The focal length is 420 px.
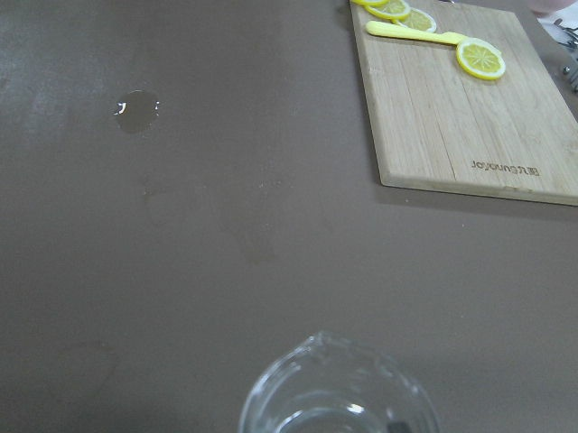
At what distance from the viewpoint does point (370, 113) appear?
0.420 meters

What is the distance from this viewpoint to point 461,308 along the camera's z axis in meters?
0.320

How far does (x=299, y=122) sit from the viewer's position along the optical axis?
0.404 metres

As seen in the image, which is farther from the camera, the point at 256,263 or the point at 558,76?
the point at 558,76

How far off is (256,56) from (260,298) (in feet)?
0.915

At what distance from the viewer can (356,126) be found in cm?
41.5

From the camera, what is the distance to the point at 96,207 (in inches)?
12.28

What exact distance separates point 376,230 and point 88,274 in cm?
22.0

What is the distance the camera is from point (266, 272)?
12.09 inches

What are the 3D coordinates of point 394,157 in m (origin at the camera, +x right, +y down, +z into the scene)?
(0.094, -0.052, 0.376)

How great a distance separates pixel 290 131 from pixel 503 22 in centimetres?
38.1

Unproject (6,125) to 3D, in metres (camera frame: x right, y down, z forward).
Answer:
(-0.231, -0.073, 0.339)

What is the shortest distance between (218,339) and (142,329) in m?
0.049

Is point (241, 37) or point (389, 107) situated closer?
point (389, 107)

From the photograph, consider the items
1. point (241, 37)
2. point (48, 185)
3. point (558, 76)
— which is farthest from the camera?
point (558, 76)

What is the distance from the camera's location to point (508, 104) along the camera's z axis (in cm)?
45.6

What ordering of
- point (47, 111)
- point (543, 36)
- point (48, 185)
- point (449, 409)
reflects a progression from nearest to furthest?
1. point (449, 409)
2. point (48, 185)
3. point (47, 111)
4. point (543, 36)

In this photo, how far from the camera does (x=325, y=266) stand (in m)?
0.319

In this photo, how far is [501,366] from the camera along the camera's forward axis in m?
0.299

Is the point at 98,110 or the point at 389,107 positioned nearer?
the point at 98,110

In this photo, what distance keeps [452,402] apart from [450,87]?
0.323 metres

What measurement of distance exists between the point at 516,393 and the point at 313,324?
0.149 m

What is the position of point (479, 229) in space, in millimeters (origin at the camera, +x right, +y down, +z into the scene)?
(167, 13, 368)
